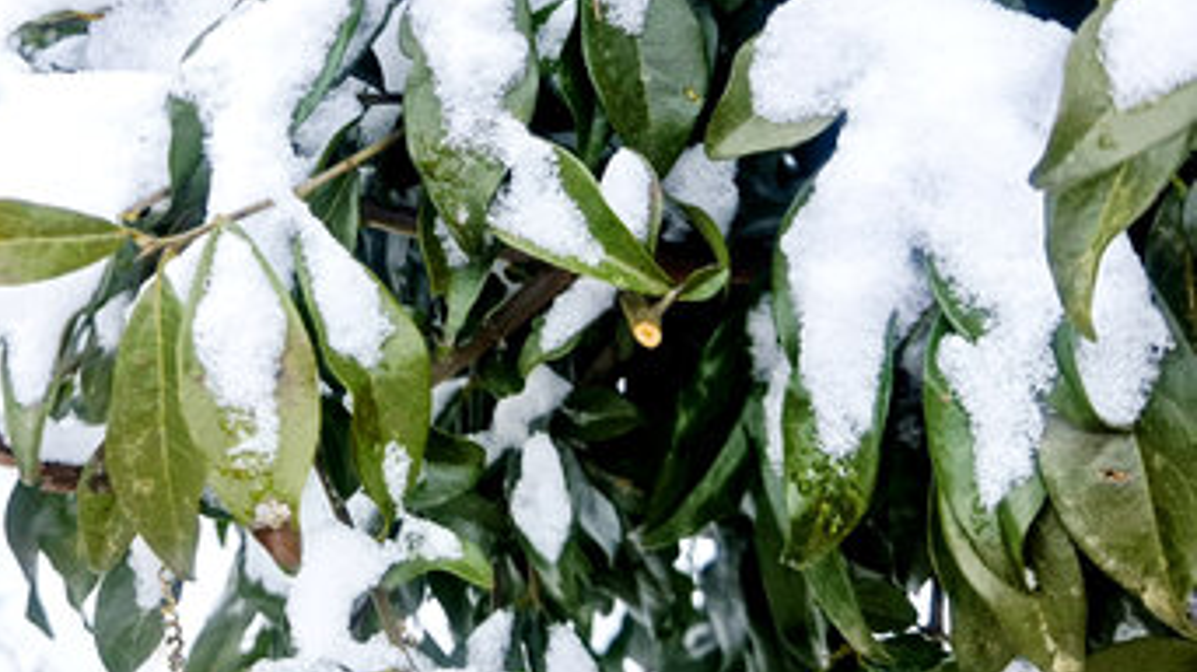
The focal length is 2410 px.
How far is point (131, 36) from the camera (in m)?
0.849
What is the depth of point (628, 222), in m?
0.745
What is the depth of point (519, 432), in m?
0.926
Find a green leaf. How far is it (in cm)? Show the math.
Pixel: (155, 432)
Edges: (148, 285), (166, 565)
Size in the image = sqrt((166 - 148)**2 + (565 - 285)**2) = 281 px
Physical size ~ 8.2 cm
Depth = focal length * physical size / size in the image = 2410 * 8.2 / 281 = 70.3 cm
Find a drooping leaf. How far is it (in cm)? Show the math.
Pixel: (243, 428)
Edges: (229, 232), (271, 530)
Size in the image = sqrt((271 - 229)**2 + (530 - 232)**2) = 301 px
Physical size ~ 8.5 cm
Depth = focal length * physical size / size in the image = 2410 * 8.5 / 301 = 68.1 cm
